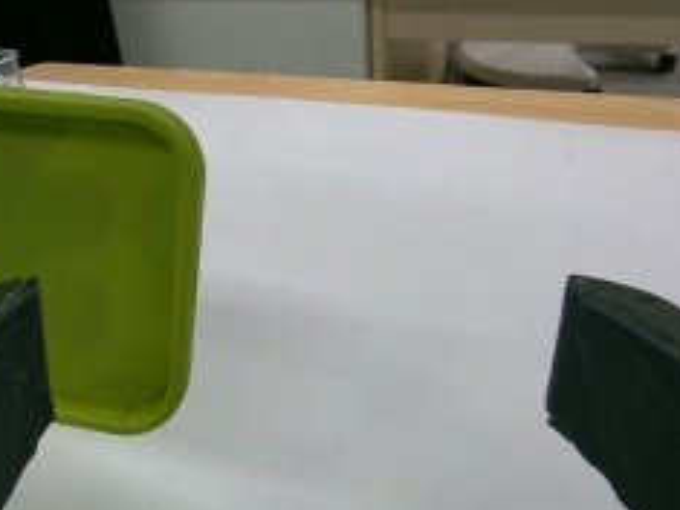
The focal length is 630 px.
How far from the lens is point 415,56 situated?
1727 mm

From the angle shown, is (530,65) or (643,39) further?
(530,65)

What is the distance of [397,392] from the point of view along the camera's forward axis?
0.22m

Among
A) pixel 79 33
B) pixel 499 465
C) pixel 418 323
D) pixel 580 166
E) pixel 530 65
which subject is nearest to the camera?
pixel 499 465

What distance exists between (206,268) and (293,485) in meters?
0.12

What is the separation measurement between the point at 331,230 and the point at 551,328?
0.11 metres

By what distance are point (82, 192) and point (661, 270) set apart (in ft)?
0.74

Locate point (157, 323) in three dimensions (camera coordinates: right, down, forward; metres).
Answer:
(-0.044, 0.016, 0.146)

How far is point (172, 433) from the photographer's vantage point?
210 mm

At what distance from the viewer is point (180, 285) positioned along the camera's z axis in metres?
0.14

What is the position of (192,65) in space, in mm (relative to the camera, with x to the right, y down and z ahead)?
(-404, -518, 1690)

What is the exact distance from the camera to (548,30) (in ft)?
4.50

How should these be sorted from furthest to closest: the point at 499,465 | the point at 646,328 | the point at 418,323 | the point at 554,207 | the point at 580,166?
the point at 580,166 > the point at 554,207 > the point at 418,323 > the point at 499,465 > the point at 646,328

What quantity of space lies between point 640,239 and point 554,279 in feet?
0.15

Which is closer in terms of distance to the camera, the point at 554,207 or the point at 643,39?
the point at 554,207

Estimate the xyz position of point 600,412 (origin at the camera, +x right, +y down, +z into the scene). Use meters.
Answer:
(0.035, 0.022, 0.092)

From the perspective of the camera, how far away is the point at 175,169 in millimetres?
136

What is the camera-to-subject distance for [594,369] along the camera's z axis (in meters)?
0.09

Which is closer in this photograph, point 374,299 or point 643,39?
point 374,299

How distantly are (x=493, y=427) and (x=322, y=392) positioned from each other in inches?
2.24

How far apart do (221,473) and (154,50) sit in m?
1.71

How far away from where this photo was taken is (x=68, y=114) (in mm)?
131

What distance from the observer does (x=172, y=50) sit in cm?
168.4
